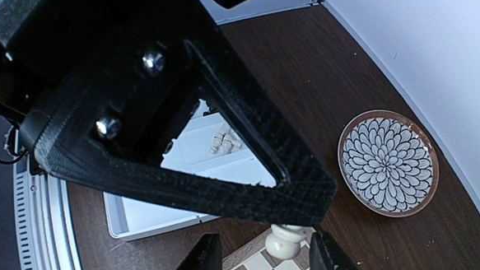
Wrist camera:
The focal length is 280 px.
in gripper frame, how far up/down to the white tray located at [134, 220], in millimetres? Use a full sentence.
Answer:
The TCP, moving up or down in the end effector's frame to center on the white tray located at [134, 220], needs to go 241 millimetres down.
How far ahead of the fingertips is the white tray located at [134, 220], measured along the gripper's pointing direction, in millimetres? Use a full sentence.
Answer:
In the pointing direction, the distance still to close between the jaws and the white tray located at [134, 220] is 206 millimetres.
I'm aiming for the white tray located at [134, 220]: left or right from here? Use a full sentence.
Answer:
To center on the white tray located at [134, 220], the arm must translate left.
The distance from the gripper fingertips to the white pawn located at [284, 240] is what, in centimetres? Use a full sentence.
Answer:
The straight-line distance between the gripper tips and the white pawn located at [284, 240] is 1.9 centimetres.
